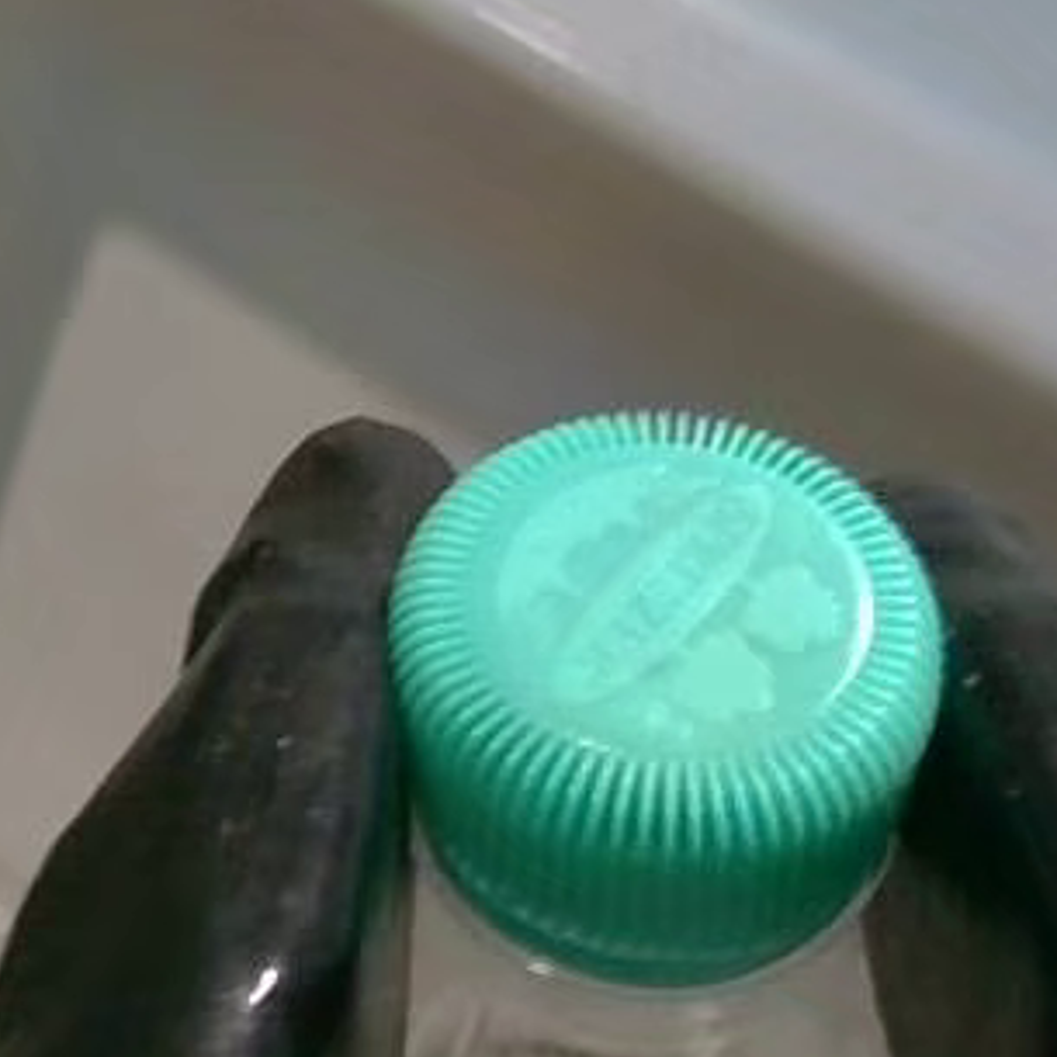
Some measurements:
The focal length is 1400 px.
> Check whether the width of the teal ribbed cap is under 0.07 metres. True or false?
True.
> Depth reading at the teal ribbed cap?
0.072 metres.
